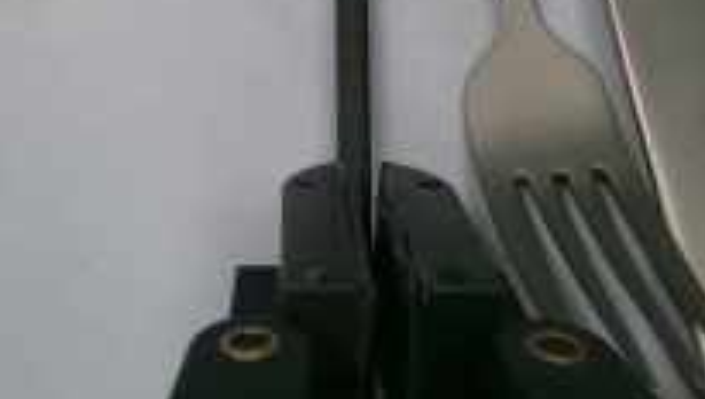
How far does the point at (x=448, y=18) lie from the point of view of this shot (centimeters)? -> The depth of the point at (x=448, y=18) is 12.5 centimeters.
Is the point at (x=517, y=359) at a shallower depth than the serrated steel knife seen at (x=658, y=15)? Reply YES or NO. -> YES
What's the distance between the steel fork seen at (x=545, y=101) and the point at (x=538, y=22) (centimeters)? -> distance from the steel fork seen at (x=545, y=101) to the point at (x=538, y=22) is roughly 1.5 centimeters
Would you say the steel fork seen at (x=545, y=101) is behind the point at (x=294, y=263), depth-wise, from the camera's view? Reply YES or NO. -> YES
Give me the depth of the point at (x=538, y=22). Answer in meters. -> The camera sees the point at (x=538, y=22) at a depth of 0.123 meters.
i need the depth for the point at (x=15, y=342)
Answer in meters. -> The point at (x=15, y=342) lies at roughly 0.107 meters from the camera.
